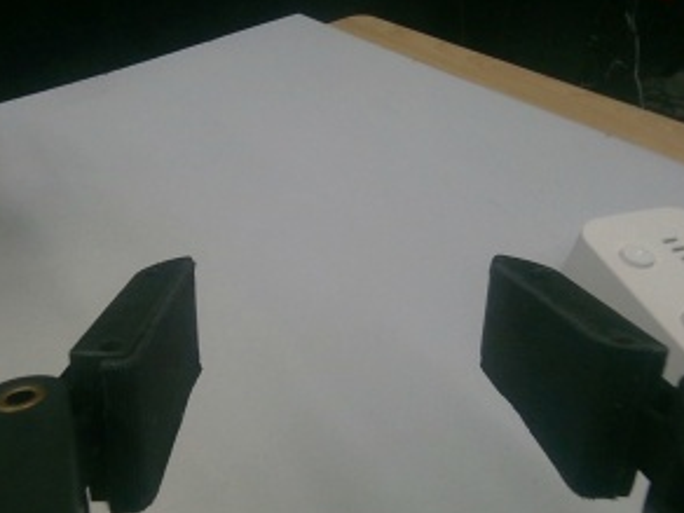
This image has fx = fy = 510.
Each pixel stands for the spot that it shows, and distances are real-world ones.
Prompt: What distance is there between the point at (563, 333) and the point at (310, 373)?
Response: 17.1 cm.

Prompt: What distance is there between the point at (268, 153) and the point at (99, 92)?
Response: 21.0 cm.

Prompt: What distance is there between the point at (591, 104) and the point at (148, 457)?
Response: 49.6 cm.

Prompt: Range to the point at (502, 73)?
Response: 51.9 cm.

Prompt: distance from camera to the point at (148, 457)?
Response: 7.0 cm.

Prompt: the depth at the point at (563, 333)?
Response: 8.1 cm.

